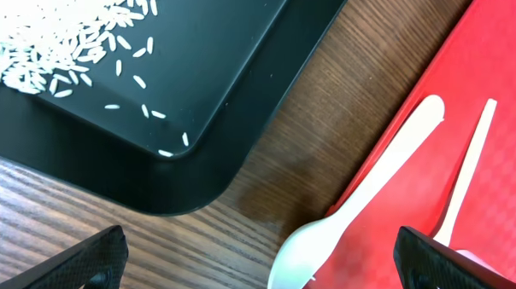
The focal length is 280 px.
> sideways and vertical correction to aim the gripper at the white spoon @ 307,249, in mm? A rough figure will do.
24 millimeters right, then 45 millimeters down
> sideways and vertical correction to aim the gripper at the red tray @ 481,69, in mm? A rough figure will do.
149 millimeters right, then 35 millimeters up
> sideways and vertical correction to aim the gripper at the black tray @ 46,138, in mm? A rough figure will do.
82 millimeters left, then 28 millimeters up
> Project the fingertip-to-black tray @ 46,138 vector onto the approach axis: how long is it, in mm? A rough figure will do.
23 millimeters
